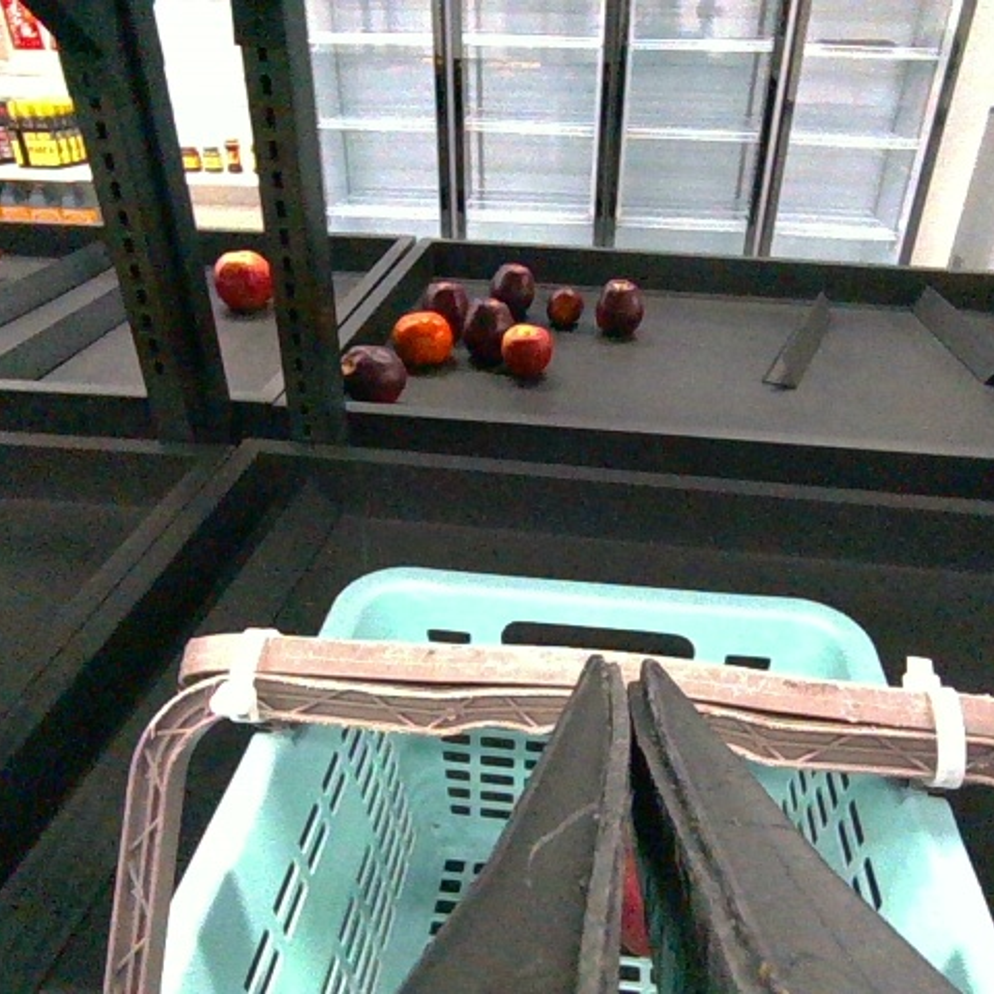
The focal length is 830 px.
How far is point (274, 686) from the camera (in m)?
0.25
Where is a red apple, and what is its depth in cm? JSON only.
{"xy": [527, 346], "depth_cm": 119.3}
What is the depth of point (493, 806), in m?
0.52
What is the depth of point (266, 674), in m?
0.25
